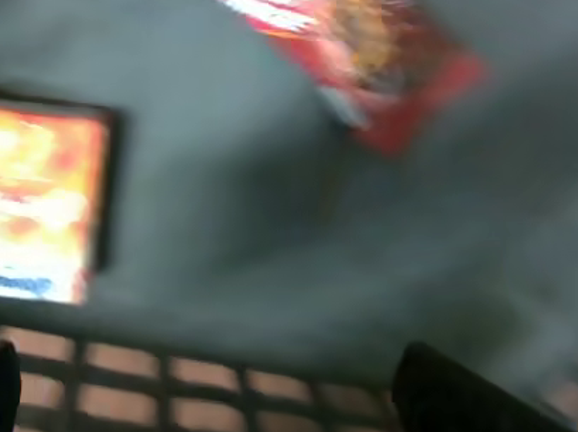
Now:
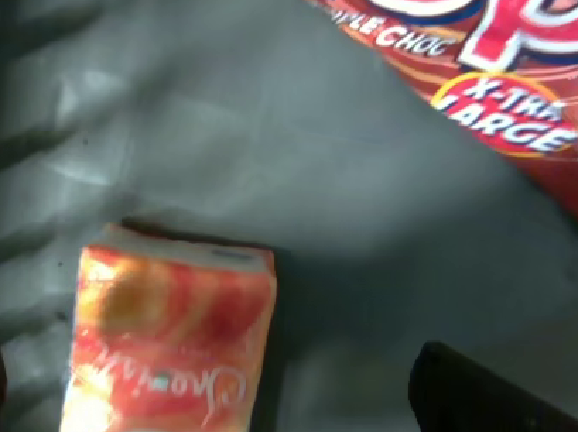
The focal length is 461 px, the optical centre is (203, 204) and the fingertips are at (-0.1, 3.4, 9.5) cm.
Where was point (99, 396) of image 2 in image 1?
out of view
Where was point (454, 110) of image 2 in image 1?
out of view
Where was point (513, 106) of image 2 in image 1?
out of view
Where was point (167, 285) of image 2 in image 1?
[15, 128]
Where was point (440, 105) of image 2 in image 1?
out of view
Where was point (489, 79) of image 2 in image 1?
out of view
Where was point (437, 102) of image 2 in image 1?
out of view
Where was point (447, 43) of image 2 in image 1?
out of view
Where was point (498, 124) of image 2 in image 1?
[260, 10]
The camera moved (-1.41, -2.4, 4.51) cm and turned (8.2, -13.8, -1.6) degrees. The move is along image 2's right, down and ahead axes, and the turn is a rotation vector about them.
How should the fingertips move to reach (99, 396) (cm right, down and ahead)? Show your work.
Match in image 1: out of view, so can't triangulate
Estimated depth ≈ 12.3 cm
Right of the camera = (x - centre x) * depth / focal length = (99 - 203) * 12.3 / 461 = -2.8 cm
Down from the camera = (y - centre y) * depth / focal length = (396 - 204) * 12.3 / 461 = 5.1 cm
Offset = (right, down, depth) - fingertips = (-2.8, 5.1, 12.3) - (-0.1, 3.4, 9.5) = (-2.7, 1.7, 2.8) cm
Between the fingers? no
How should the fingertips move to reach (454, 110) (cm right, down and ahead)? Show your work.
Match in image 1: out of view, so can't triangulate
Estimated depth ≈ 11.7 cm
Right of the camera = (x - centre x) * depth / focal length = (454 - 203) * 11.7 / 461 = 6.4 cm
Down from the camera = (y - centre y) * depth / focal length = (110 - 204) * 11.7 / 461 = -2.4 cm
Offset = (right, down, depth) - fingertips = (6.4, -2.4, 11.7) - (-0.1, 3.4, 9.5) = (6.5, -5.8, 2.2) cm
Between the fingers? no
